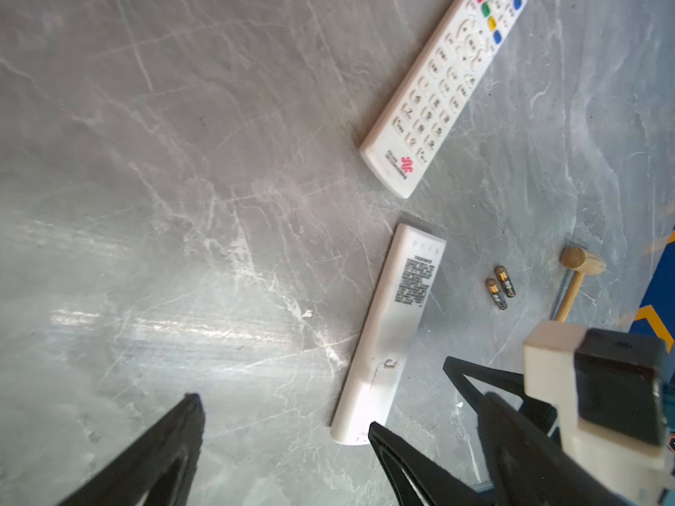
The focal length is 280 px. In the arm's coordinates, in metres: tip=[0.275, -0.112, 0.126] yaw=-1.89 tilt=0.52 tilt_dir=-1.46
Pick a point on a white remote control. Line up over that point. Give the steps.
White remote control: at (413, 125)
Going straight down, the gripper lands at: (260, 287)
Offset right in the image ≈ 0.104 m
Offset up in the image ≈ 0.100 m
Image right, in the arm's axes = (cos(yaw), sin(yaw)) = (cos(-1.89), sin(-1.89)) = (-0.314, -0.949)
Image up, in the arm's axes = (-sin(yaw), cos(yaw)) = (0.949, -0.314)
Move = offset right · image right + offset up · image up = 0.104 · (-0.314, -0.949) + 0.100 · (0.949, -0.314) = (0.062, -0.130) m
Goal = tip + move = (0.275, -0.112) + (0.062, -0.130) = (0.337, -0.242) m
Length of the move = √(0.062² + (-0.130)²) = 0.144 m
Lined up before the move (within 0.02 m)? 0.144 ≥ 0.02, so no
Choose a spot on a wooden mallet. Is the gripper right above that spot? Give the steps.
Wooden mallet: at (585, 262)
Going straight down, the gripper lands at: (260, 287)
Offset right in the image ≈ 0.388 m
Offset up in the image ≈ -0.033 m (as if seen from straight overhead; perspective puts the point's pixel above the landing spot)
Image right, in the arm's axes = (cos(yaw), sin(yaw)) = (cos(-1.89), sin(-1.89)) = (-0.314, -0.949)
Image up, in the arm's axes = (-sin(yaw), cos(yaw)) = (0.949, -0.314)
Move = offset right · image right + offset up · image up = 0.388 · (-0.314, -0.949) + (-0.033) · (0.949, -0.314) = (-0.153, -0.358) m
Goal = tip + move = (0.275, -0.112) + (-0.153, -0.358) = (0.122, -0.470) m
Length of the move = √((-0.153)² + (-0.358)²) = 0.389 m
Lined up (within 0.02 m)? 0.389 ≥ 0.02, so no
